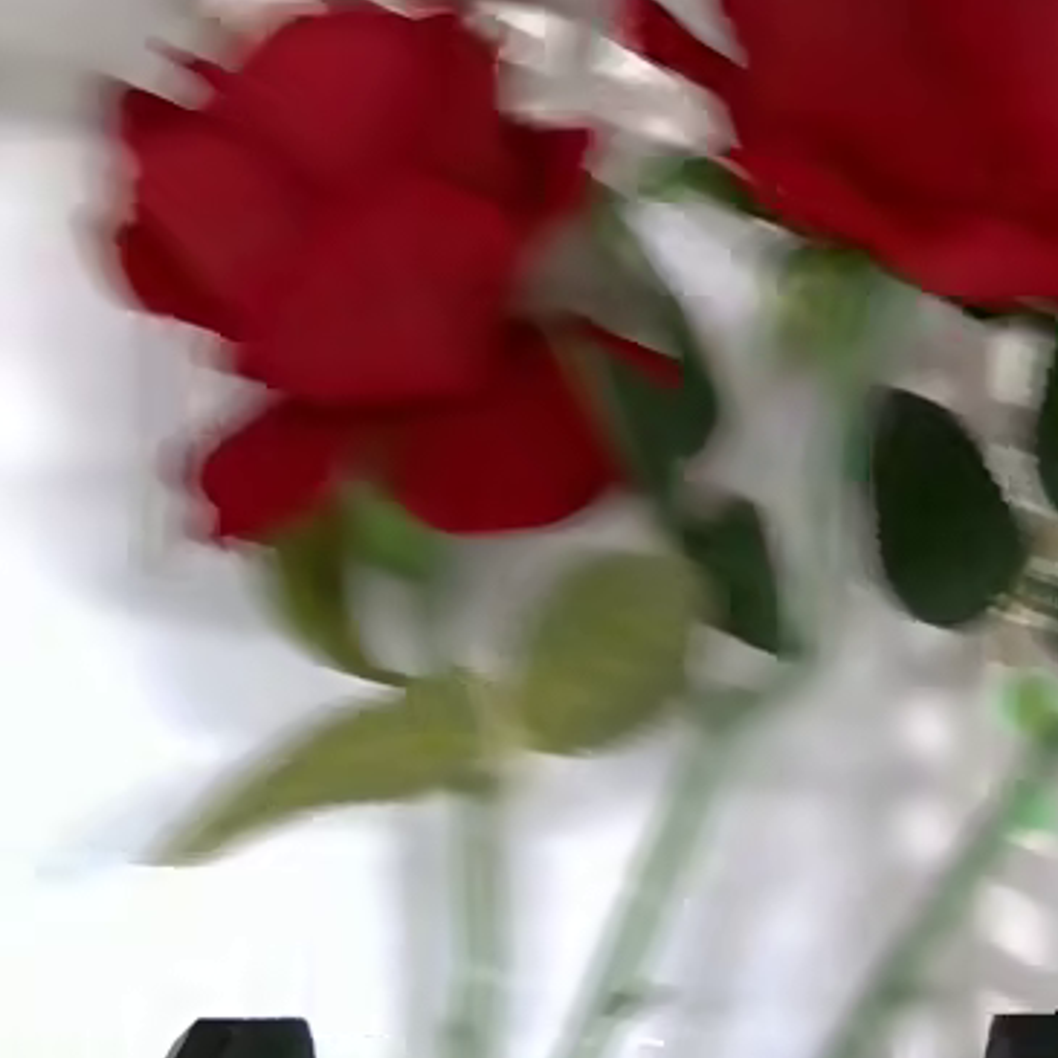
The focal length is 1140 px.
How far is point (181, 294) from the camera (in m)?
0.20
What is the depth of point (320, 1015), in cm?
24.0
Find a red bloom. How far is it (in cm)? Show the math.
Pixel: (369, 227)
Edge pixels: (335, 7), (375, 475)
Size in the image = sqrt((375 - 335)^2 + (475 - 7)^2) = 470 px
Physical size: about 8.1 cm
Distance = focal length * physical size / size in the image = 1140 * 8.1 / 470 = 19.6 cm
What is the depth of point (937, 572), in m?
0.23
